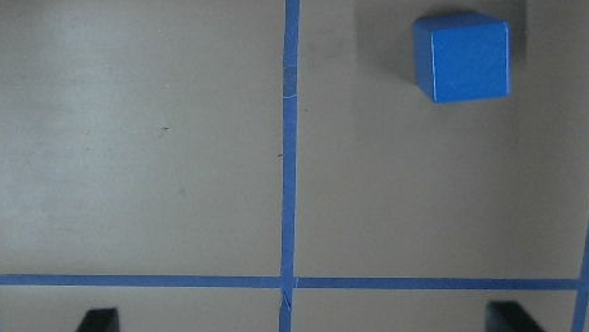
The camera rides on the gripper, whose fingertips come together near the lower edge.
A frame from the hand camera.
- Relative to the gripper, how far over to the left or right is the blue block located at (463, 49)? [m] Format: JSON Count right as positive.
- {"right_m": 0.119}
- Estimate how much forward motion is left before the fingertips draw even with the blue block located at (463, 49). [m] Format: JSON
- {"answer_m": 0.230}
